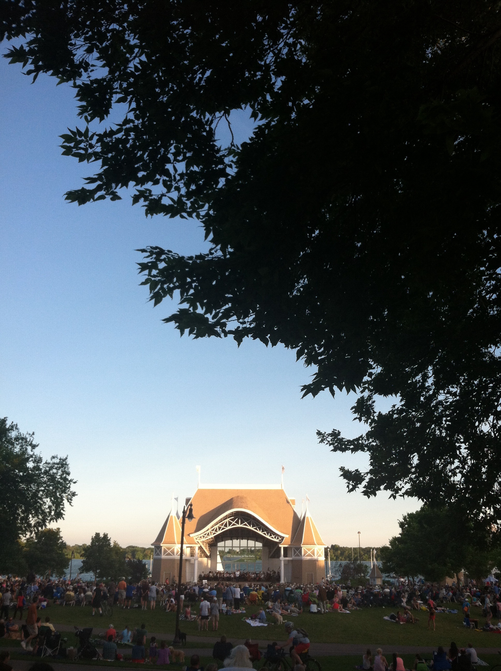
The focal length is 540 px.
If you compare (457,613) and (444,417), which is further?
(457,613)

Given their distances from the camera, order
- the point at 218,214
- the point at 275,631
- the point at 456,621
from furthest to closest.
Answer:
1. the point at 456,621
2. the point at 275,631
3. the point at 218,214

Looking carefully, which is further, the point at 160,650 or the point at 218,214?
the point at 160,650

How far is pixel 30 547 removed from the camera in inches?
2621

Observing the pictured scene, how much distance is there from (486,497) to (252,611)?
883 inches

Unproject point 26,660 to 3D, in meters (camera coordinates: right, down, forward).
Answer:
(-6.82, 9.88, 16.38)

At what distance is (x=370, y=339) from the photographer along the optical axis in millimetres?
8805

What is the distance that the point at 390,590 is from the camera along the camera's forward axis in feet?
122

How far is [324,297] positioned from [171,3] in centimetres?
487

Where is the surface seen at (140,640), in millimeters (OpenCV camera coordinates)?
(-3593, 9927, 17516)

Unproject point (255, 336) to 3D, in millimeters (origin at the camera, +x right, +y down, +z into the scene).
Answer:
(71, 14, 8383)

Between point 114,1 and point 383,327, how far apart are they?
671 cm

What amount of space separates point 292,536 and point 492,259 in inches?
2035

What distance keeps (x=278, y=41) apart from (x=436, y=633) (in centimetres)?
2853

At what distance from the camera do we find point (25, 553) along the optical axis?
62656 mm

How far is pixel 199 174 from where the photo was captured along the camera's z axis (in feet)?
28.8

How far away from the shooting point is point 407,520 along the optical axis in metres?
63.3

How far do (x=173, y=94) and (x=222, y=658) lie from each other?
534 inches

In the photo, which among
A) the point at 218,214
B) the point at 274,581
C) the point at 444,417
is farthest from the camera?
the point at 274,581

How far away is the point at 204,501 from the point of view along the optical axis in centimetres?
6103

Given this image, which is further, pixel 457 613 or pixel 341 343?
pixel 457 613

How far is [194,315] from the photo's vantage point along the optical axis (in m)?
8.09

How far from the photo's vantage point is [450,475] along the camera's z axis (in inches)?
562
